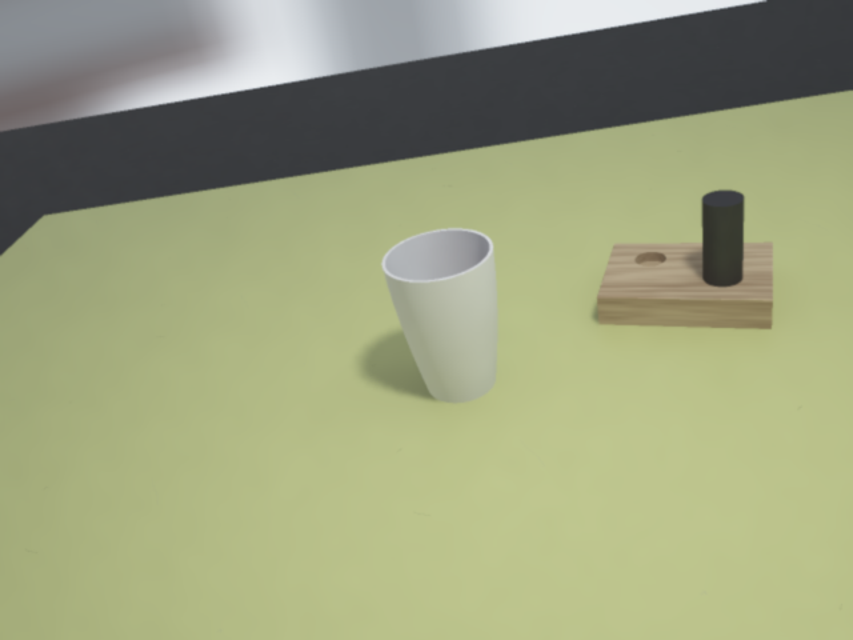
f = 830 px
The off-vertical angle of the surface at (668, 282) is 90 deg.
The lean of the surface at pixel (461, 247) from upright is 3 deg.
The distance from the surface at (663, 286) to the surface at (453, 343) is 14 cm.
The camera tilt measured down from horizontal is 30 deg.
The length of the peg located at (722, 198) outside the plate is 5 cm.
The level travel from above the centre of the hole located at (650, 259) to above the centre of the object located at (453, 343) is 15 cm.
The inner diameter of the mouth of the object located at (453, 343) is 6 cm.
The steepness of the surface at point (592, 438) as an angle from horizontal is 0 deg.
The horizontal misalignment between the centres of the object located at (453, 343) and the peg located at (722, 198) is 17 cm.
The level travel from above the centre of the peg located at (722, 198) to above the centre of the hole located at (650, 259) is 5 cm.
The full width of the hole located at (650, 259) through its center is 2 cm.
